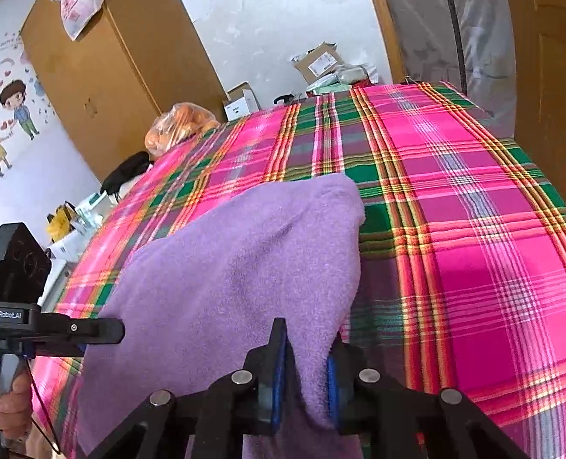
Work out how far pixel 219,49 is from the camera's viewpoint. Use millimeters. 1263 mm
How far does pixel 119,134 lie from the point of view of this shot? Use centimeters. 113.8 cm
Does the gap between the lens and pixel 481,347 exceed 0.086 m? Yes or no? Yes
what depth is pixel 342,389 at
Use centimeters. 6.8 cm
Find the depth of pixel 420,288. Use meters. 0.160 m
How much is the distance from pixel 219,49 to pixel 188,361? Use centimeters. 162.7 cm
